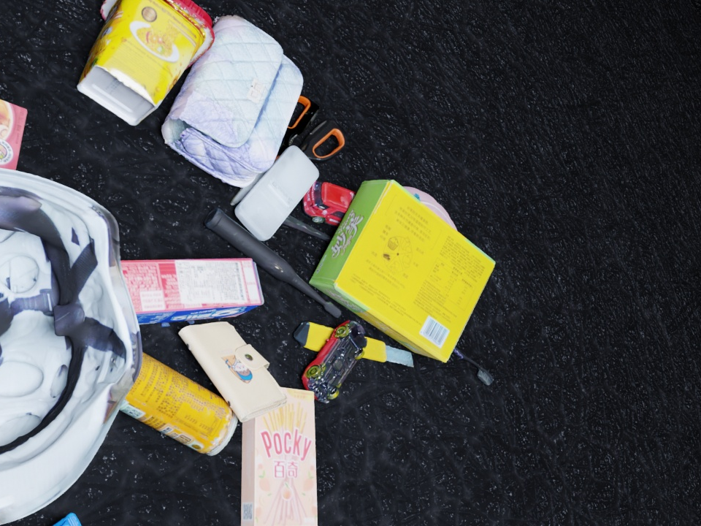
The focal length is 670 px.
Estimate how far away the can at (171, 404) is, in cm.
65.2
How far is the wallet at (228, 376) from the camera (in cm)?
70.5
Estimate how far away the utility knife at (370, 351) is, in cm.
85.7
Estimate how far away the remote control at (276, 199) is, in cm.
82.8
